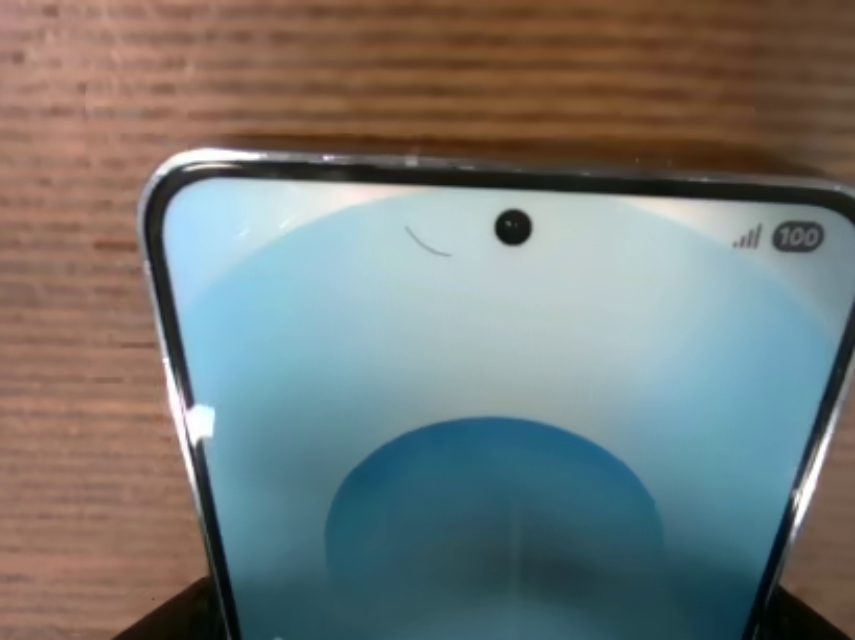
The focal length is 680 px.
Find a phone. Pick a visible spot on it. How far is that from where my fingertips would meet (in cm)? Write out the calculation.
Where the fingertips would meet: pixel (482, 616), depth ≈ 9.5 cm
Phone: pixel (509, 361), depth ≈ 6.9 cm
Ahead = object depth − fingertip depth = 6.9 − 9.5 = -2.6 cm
Right of the fingertips ≈ 0.3 cm
Down from the fingertips ≈ -3.5 cm
Distance = √(ahead² + right² + down²) = √((-2.6)² + 0.3² + (-3.5)²) = 4.4 cm
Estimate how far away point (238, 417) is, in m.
0.07
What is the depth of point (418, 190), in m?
0.06
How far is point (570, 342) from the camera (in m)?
0.07
